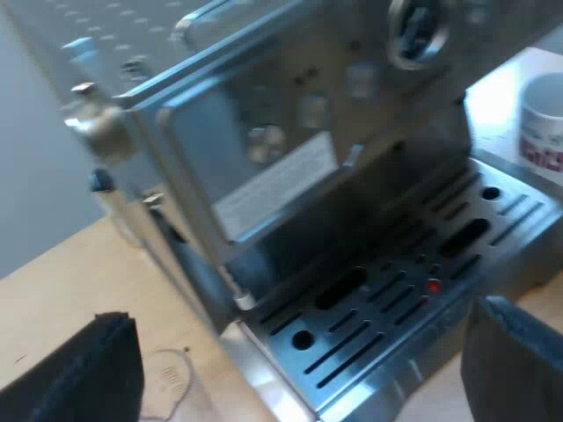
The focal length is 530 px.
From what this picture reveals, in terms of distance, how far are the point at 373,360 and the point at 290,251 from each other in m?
0.115

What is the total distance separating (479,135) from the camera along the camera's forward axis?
630 millimetres

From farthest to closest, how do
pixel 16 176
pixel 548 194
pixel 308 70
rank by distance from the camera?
pixel 16 176, pixel 548 194, pixel 308 70

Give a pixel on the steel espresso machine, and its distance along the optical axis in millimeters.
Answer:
(290, 133), 248 millimeters

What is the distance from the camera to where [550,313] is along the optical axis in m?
0.456

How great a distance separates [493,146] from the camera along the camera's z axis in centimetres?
61.0

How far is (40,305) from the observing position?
60.7cm

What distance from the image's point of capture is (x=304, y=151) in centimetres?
25.9

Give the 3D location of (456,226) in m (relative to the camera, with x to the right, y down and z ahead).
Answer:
(0.147, 0.002, 0.471)

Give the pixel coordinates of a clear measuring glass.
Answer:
[171, 378]

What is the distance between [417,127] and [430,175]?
0.756ft

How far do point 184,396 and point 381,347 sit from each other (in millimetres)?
151

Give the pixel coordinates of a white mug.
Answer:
(543, 119)

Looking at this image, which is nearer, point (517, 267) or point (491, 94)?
point (517, 267)

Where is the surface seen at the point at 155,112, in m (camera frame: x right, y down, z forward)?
(-0.051, -0.043, 0.206)

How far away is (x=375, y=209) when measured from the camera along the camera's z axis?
49.7 centimetres

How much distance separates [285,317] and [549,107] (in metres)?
0.343

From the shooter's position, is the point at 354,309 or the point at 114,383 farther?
the point at 354,309

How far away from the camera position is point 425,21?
273 millimetres

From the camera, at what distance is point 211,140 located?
22.5 cm
